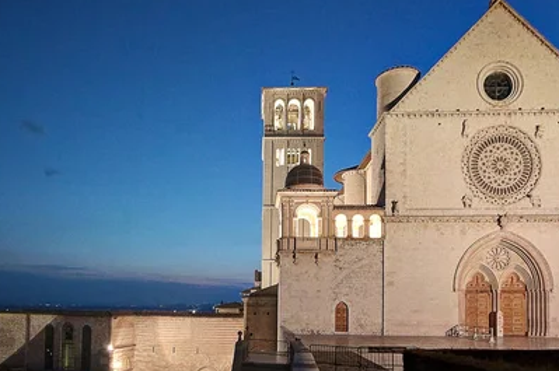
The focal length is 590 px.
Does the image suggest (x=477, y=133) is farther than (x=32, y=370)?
No

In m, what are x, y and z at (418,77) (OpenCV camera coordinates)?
(7.20, -5.62, 31.74)

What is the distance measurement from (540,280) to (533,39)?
1111 cm

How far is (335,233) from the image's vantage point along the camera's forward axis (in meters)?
28.6

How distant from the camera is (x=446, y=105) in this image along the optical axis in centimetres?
2848

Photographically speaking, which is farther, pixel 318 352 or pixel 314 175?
pixel 314 175

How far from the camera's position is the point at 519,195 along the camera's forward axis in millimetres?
28285

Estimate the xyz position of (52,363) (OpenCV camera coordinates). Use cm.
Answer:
(-1464, 1150, 3630)

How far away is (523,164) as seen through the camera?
28.4 meters

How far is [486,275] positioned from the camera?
28.4 meters

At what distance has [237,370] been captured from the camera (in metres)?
17.0

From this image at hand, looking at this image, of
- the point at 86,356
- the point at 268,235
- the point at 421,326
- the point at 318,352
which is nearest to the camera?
the point at 318,352

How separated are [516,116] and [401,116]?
204 inches

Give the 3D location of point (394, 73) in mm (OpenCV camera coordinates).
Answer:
(5995, -5881, 31848)

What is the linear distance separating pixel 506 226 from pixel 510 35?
8828 millimetres

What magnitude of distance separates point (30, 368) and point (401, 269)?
81.1 ft

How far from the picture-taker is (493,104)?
28398mm

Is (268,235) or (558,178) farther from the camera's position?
(268,235)

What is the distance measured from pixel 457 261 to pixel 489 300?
258 centimetres

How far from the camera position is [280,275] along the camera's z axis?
27301 millimetres

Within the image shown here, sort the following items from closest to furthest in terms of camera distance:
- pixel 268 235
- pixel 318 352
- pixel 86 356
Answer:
pixel 318 352
pixel 86 356
pixel 268 235

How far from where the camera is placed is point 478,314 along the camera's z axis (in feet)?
92.4

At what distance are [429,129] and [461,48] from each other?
4.01 metres
